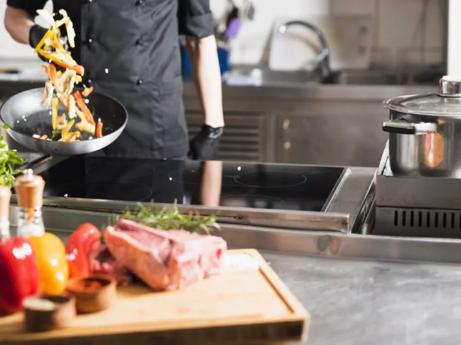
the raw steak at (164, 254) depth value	5.9 ft
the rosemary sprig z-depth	6.3 ft
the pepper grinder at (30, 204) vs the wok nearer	The pepper grinder
